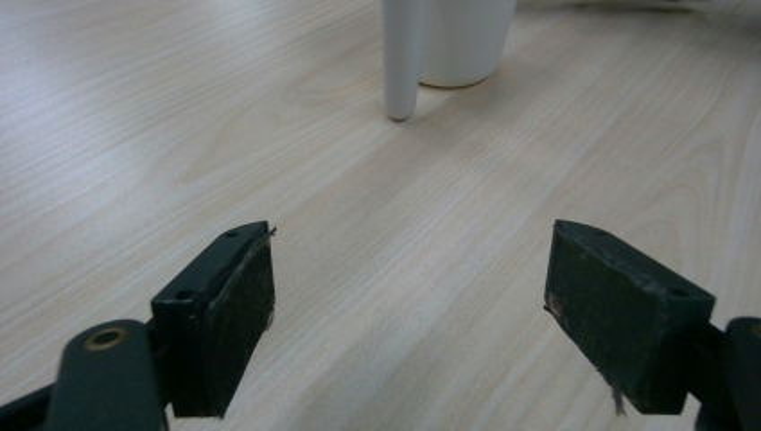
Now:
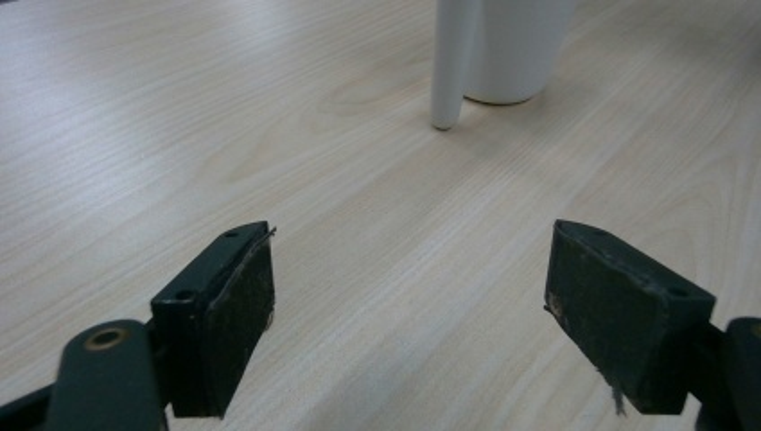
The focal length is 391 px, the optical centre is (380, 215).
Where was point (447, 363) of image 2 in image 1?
[415, 377]
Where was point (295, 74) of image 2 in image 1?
[258, 62]
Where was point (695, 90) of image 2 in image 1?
[680, 71]
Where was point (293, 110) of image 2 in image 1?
[255, 101]
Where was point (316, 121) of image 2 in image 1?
[280, 112]
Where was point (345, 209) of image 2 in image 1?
[308, 208]
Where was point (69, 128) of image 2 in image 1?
[6, 126]
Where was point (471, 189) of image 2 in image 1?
[444, 183]
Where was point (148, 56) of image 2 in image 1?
[99, 45]
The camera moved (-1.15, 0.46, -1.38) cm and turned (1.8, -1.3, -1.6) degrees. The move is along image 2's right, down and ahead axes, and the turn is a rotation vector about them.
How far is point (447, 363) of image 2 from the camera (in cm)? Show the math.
Match in image 1: (415, 377)
Lens distortion: small
Without the rotation = (415, 377) rotated by (-1.8, 1.3, 1.6) degrees = (420, 393)
Disparity in y = 393 − 363 = 30 px
Pixels from centre = 393 − 215 = 178 px
Depth = (focal length × move down − pixels from centre × move ahead) / disparity = (391 × 0.46 − 178 × (-1.38)) / 30 = (179.86 − (-245.64)) / 30 = 425.5 / 30 = 14.2 cm
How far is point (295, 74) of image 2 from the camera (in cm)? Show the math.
Match in image 1: (258, 62)
Lens distortion: small
Without the rotation = (258, 62) rotated by (-1.8, 1.3, 1.6) degrees = (273, 74)
Disparity in x = 273 − 295 = -22 px
Pixels from centre = 273 − 380 = -107 px
Depth = (focal length × move right − pixels from centre × move ahead) / disparity = (391 × (-1.15) − (-107) × (-1.38)) / (-22) = (-449.65 − 147.66) / (-22) = -597.31 / (-22) = 27.2 cm
